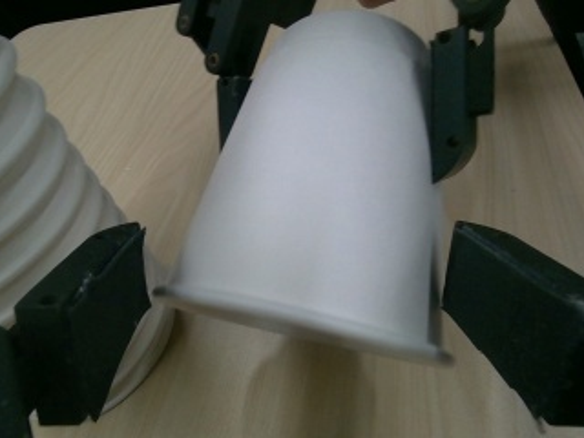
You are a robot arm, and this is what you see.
(1) does the spot at (84, 52) sit closer to the lens than the spot at (281, 183) does
(yes/no)
Solution: no
(2) Estimate how far from the lens the held cup at (316, 194) is.
Solution: around 0.094 meters
(3) Next: depth of the spot at (409, 229) minus depth of the spot at (61, 347).
Solution: around 0.035 meters
(4) Need depth of the spot at (68, 146) from the camera.
Solution: around 0.125 meters
(5) From the camera, how far is the spot at (17, 86)?
Solution: around 0.103 meters
(6) In this photo, does the spot at (130, 190) lie less than 0.1 meters from the point the shot was taken from? (yes/no)
Solution: no
